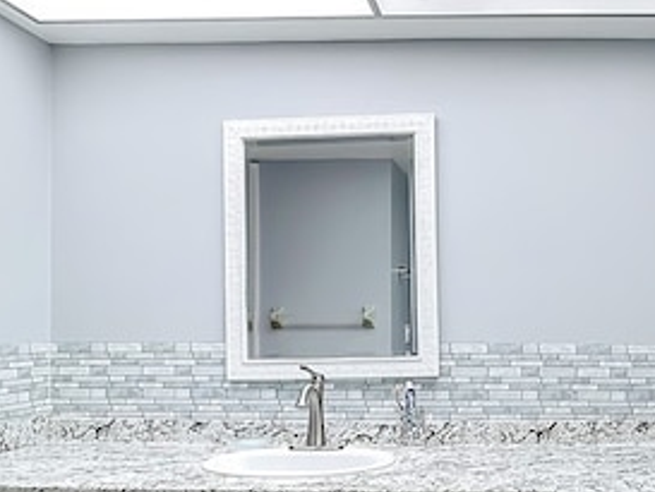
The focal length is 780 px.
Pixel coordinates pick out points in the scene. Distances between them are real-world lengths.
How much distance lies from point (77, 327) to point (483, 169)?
4.68ft

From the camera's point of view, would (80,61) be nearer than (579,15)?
No

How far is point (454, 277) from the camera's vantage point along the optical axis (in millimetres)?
2466

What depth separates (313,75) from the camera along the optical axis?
2614mm

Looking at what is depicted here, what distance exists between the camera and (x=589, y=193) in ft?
7.86

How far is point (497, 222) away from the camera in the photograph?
8.03 ft

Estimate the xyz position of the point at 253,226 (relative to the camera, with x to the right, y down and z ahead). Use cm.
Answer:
(-22, -6, 262)

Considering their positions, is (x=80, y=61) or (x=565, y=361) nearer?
(x=565, y=361)

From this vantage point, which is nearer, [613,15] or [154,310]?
[613,15]

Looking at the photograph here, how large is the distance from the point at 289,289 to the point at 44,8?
42.1 inches

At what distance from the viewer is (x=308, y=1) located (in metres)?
2.28

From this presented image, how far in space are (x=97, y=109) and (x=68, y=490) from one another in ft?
4.29

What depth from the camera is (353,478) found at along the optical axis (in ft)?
6.45

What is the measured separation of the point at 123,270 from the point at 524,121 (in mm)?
1395

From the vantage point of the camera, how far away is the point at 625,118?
93.9 inches

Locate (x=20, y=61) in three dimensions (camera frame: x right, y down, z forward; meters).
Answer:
(-0.91, -0.56, 2.70)

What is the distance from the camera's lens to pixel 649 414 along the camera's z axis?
228 cm

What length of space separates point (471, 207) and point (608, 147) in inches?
19.0

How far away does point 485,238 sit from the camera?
8.04 feet

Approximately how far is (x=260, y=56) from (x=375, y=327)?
0.96 meters

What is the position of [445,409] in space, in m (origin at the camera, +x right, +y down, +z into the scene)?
(0.38, 0.52, 2.43)
